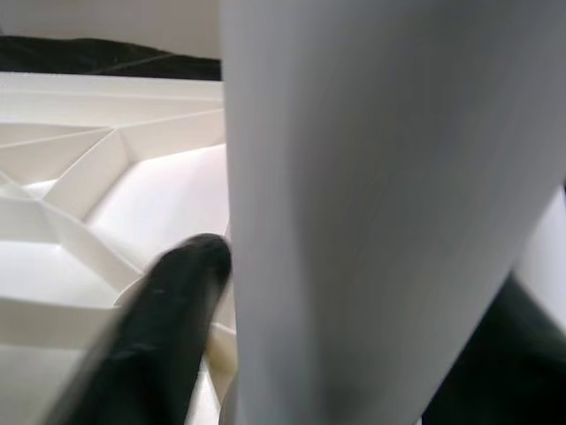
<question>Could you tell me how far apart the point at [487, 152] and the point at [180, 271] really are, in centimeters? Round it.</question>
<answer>6 centimeters</answer>
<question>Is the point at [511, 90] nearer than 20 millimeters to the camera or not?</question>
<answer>No</answer>
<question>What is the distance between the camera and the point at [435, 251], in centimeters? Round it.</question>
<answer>5 centimeters</answer>
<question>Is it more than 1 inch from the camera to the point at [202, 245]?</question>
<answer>Yes</answer>
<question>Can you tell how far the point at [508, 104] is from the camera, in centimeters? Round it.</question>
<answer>4 centimeters</answer>
